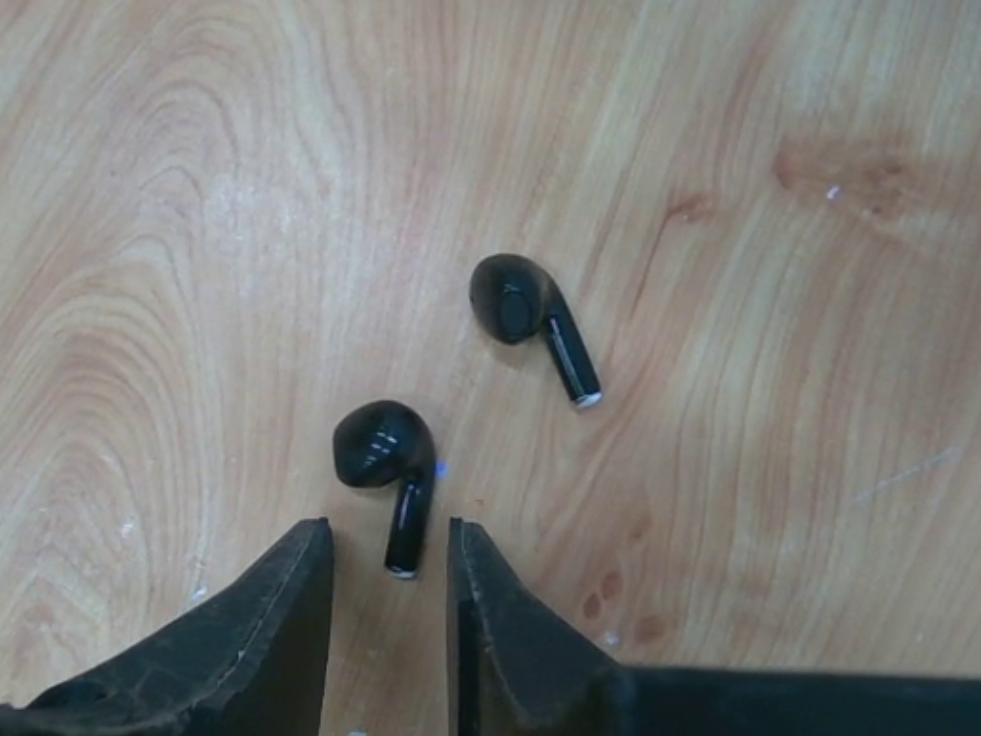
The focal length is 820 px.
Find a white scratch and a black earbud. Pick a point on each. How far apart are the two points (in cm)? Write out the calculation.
White scratch: pixel (949, 452), depth: about 15.1 cm
Black earbud: pixel (516, 298), depth: about 13.7 cm
Gap in the image plane: about 8.6 cm
Depth gap = 15.1 - 13.7 = 1.4 cm
Distance = sqrt(gap in the image plane^2 + depth gap^2) = sqrt(8.6^2 + 1.4^2) = 8.7 cm
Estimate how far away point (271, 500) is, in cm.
15.4
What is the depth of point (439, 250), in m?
0.153
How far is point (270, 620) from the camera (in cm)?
9.9
